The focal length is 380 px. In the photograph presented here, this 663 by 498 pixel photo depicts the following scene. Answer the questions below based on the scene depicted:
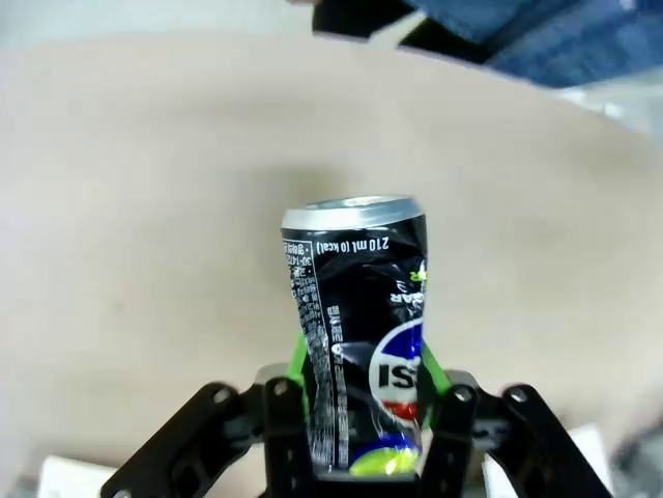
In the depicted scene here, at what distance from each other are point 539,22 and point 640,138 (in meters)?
0.14

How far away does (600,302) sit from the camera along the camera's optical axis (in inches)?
10.32

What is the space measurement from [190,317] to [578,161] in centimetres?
28.8

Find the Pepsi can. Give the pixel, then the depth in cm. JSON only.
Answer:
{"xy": [352, 300], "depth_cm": 11.4}

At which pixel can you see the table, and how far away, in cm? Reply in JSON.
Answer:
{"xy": [125, 175], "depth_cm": 19.1}

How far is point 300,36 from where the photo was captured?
188 millimetres

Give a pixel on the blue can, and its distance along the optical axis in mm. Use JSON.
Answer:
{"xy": [358, 341], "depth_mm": 118}

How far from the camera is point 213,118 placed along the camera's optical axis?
192 mm

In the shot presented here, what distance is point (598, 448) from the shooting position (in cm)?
24.5

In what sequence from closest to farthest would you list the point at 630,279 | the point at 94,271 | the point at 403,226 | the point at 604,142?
the point at 403,226
the point at 94,271
the point at 604,142
the point at 630,279

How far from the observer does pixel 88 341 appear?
0.21 metres

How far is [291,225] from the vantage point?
113 mm

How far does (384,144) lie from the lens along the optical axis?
0.684ft

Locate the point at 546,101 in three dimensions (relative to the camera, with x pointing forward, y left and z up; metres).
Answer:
(0.215, -0.148, 0.106)

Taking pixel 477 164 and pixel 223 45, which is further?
pixel 477 164

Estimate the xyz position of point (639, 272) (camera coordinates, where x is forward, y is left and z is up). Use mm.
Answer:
(264, -284, -16)

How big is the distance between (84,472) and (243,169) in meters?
0.27

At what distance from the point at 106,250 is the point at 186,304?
60mm

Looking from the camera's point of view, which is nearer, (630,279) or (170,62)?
(170,62)

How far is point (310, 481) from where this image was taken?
0.08 meters
